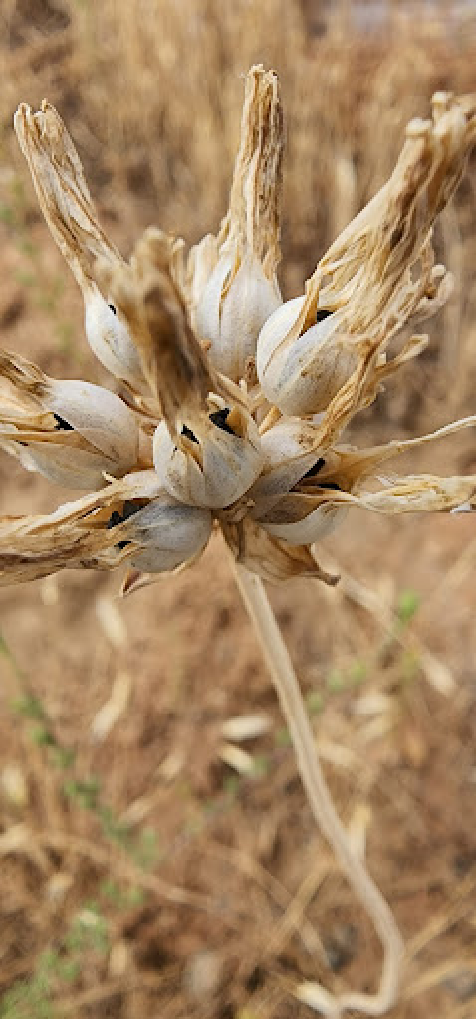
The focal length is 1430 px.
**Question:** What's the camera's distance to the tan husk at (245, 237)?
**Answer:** 0.10 m

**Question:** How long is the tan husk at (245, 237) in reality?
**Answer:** 0.02 m

